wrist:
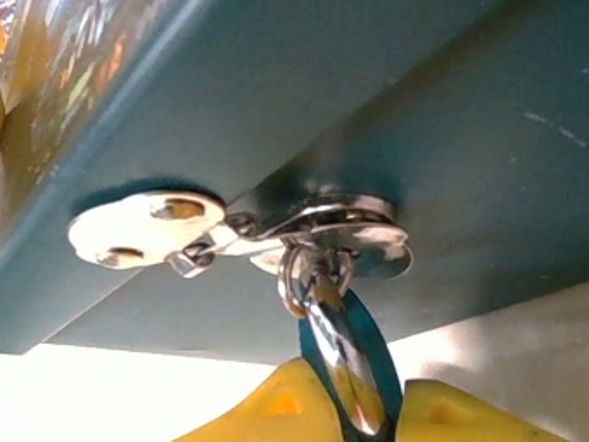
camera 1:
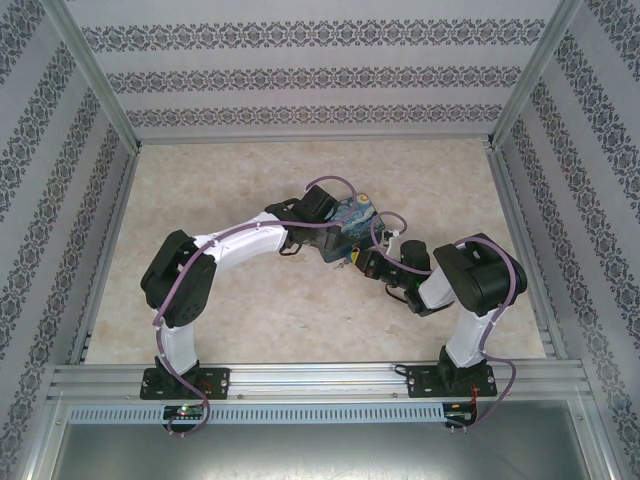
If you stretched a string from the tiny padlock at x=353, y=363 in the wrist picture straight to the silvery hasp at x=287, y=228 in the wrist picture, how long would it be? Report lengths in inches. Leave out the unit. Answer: 0.7
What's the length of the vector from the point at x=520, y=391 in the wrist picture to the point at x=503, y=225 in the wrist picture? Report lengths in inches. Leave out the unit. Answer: 1.5
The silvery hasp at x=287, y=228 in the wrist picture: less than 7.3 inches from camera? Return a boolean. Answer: True
